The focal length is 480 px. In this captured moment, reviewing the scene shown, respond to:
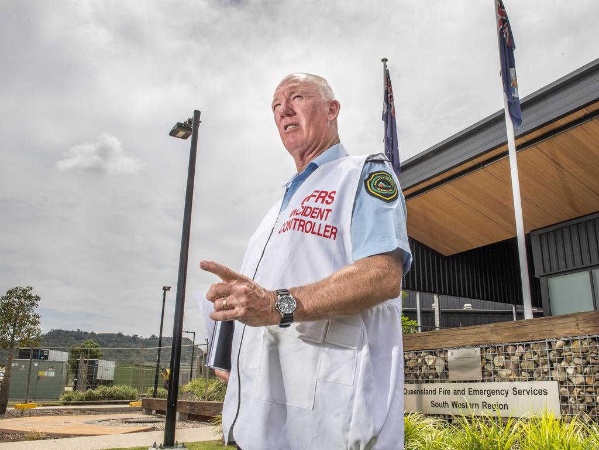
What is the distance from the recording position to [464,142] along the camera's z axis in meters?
11.0

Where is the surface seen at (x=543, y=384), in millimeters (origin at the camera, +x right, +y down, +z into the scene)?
(2522, 1650, 4922)

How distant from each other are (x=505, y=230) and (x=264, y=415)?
1408 centimetres

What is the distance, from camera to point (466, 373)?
5.83 m

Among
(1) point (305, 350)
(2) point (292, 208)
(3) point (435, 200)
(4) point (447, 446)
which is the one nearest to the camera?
(1) point (305, 350)

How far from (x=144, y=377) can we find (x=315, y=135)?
1972 centimetres

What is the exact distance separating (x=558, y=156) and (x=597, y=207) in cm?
274

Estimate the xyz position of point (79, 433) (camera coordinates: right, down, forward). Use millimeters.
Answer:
(-3807, 3604, 8242)

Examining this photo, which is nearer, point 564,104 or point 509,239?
point 564,104

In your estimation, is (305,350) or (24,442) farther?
(24,442)

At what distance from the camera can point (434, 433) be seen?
4688 millimetres

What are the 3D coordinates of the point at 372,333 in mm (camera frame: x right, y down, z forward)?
(170, 253, 1110)

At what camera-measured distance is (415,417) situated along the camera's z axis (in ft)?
18.0

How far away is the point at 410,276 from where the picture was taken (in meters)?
15.0

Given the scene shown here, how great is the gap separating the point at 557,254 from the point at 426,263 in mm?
3894

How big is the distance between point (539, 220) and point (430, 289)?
408cm

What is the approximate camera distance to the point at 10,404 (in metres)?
16.1

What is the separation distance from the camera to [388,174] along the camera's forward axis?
1.24 m

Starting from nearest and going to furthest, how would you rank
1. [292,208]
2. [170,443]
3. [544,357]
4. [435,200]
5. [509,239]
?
[292,208], [544,357], [170,443], [435,200], [509,239]

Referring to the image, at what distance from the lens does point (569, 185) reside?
1108 cm

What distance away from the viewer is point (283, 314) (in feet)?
3.22

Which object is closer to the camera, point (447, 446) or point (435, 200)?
point (447, 446)

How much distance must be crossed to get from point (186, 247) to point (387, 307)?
6118mm
